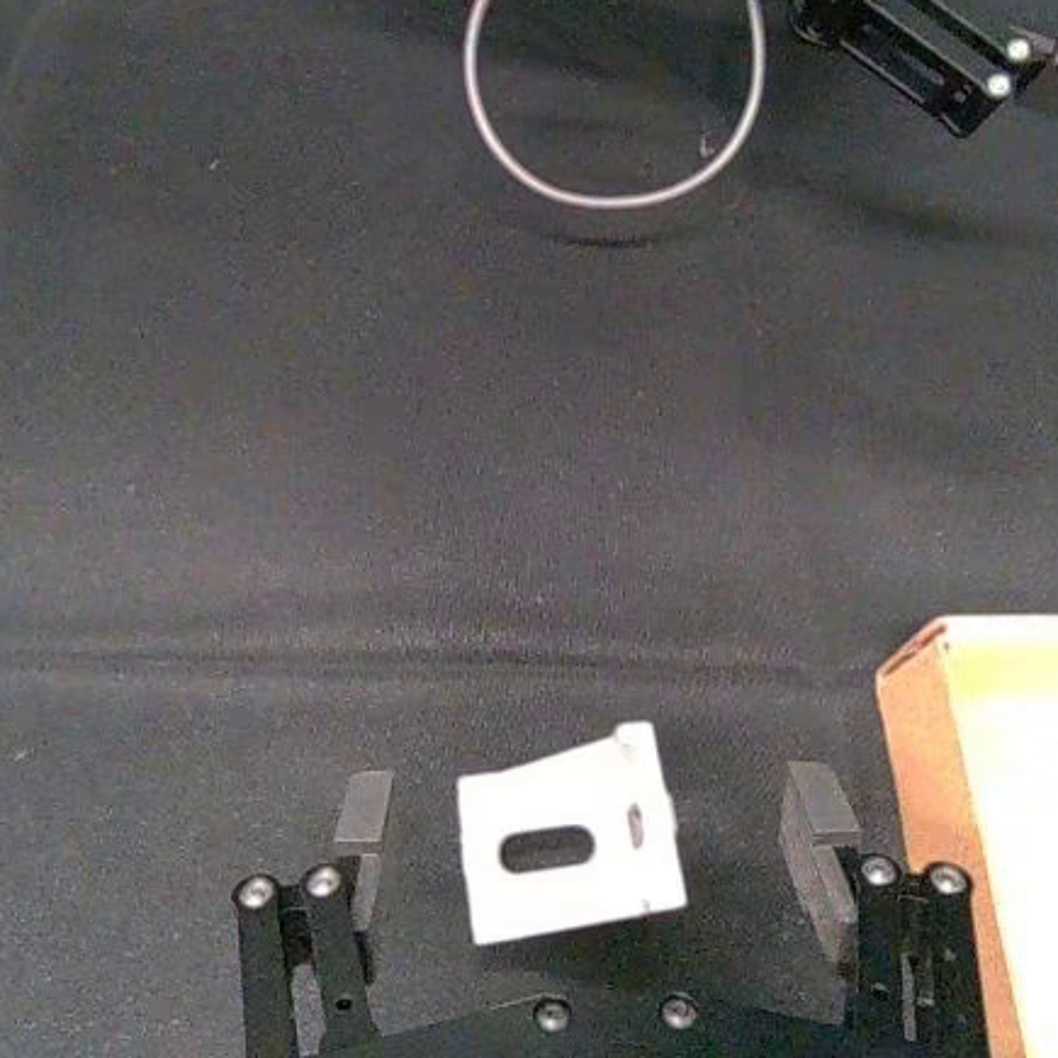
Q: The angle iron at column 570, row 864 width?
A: 3.5 centimeters
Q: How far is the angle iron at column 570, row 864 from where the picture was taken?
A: The depth is 21.4 centimeters.
